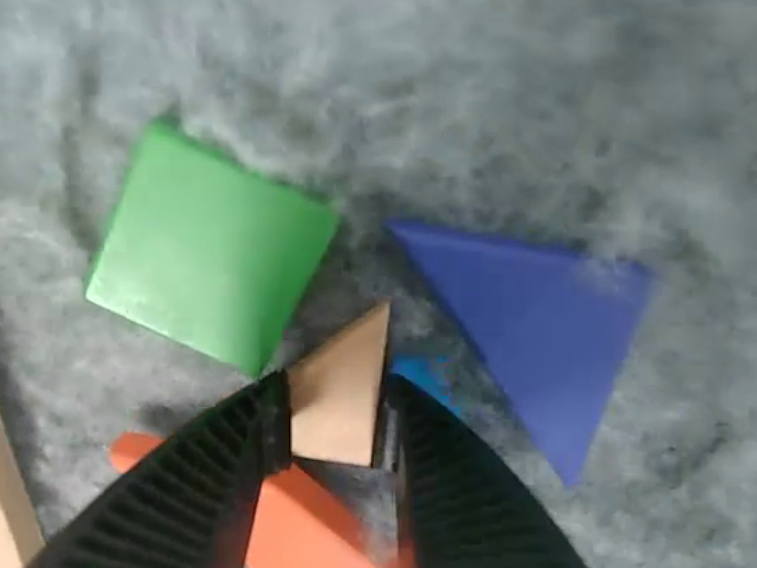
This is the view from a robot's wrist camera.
Query: To move the view from the purple triangle at (550, 322) over to the orange triangle at (334, 382), should the camera pan left or right? Return JSON.
Result: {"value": "left"}
Query: In top-left-origin pixel coordinates, would checking whether the y of the green square exceeds the y of the orange triangle at (334, 382) return true? Return JSON.
Result: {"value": "no"}
Query: Knock the orange triangle at (334, 382) into the purple triangle at (550, 322): which way does the purple triangle at (550, 322) go on camera, left or right? Return JSON.
Result: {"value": "right"}
Query: To push the green square off the farther of the photo's left and right edges, which side of it do I poke, right or left? Return JSON.
Result: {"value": "left"}
